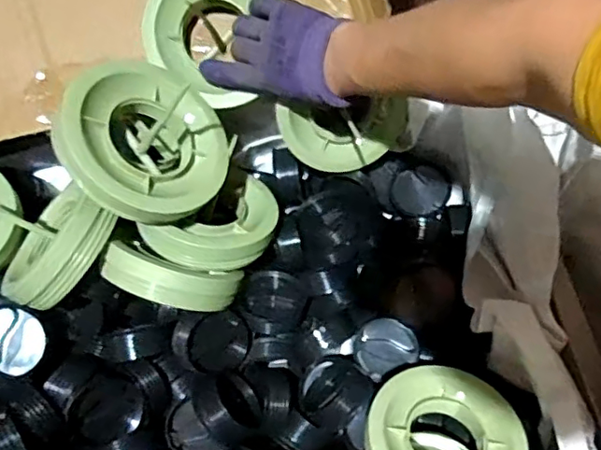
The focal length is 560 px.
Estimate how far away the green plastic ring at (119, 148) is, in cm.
47.1
